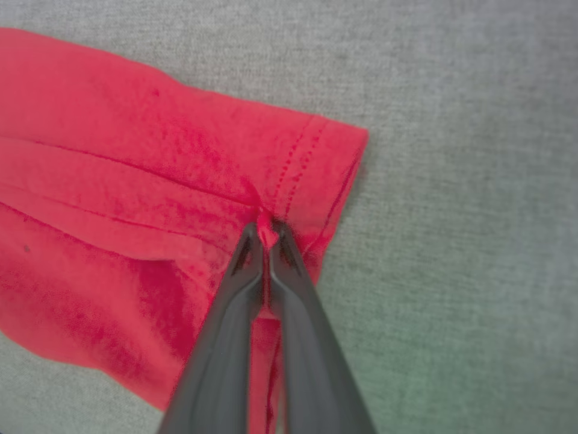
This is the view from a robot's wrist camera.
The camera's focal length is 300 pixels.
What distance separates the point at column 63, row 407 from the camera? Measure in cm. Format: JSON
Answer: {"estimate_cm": 13.0}
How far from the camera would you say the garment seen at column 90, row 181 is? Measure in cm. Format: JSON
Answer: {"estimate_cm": 10.7}
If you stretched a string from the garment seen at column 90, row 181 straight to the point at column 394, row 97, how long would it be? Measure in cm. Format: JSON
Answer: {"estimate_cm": 11.3}
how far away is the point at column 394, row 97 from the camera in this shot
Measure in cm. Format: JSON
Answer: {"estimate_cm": 9.7}
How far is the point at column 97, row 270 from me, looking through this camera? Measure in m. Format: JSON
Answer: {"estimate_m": 0.110}
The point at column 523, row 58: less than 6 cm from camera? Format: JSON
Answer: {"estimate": false}
